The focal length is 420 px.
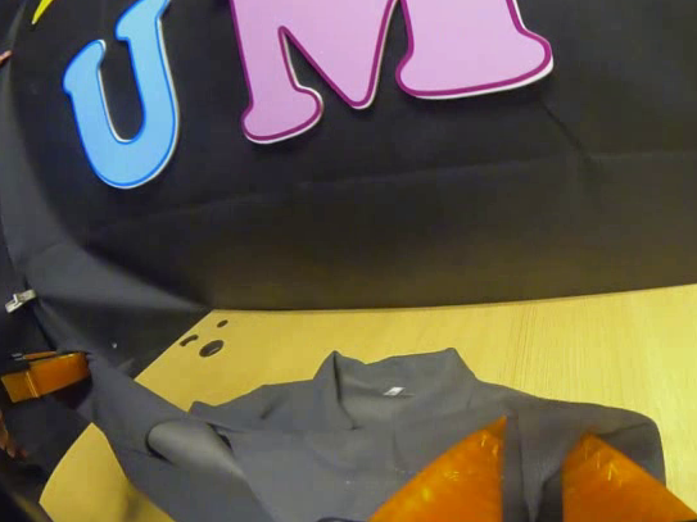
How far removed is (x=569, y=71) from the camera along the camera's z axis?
296mm

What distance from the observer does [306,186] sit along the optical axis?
0.51 m

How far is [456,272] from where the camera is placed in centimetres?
51.9

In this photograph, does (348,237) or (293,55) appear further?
(348,237)

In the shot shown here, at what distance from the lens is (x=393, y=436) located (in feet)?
1.25

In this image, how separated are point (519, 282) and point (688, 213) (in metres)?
0.24

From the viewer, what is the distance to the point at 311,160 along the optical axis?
479mm

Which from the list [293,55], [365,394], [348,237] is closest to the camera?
[293,55]

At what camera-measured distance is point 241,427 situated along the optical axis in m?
0.48

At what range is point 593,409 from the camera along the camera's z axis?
11.39 inches

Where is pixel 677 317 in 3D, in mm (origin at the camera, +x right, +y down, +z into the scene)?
(370, 83, 360)

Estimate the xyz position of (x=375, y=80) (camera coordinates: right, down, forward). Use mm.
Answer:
(13, -202, 379)

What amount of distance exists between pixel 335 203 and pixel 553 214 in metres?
0.26

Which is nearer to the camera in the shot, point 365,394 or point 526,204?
point 526,204

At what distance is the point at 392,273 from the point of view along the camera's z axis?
0.56 m

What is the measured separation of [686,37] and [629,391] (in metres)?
0.40

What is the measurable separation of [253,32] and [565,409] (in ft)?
1.79

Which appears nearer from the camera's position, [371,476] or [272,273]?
[371,476]

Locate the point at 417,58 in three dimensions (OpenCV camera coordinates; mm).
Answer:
(49, -218, 348)

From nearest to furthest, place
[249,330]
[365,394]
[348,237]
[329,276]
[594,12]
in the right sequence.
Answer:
[594,12] < [365,394] < [348,237] < [329,276] < [249,330]

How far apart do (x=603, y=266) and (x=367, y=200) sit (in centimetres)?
30.2

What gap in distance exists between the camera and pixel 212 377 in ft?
2.10

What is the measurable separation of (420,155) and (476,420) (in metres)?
0.31
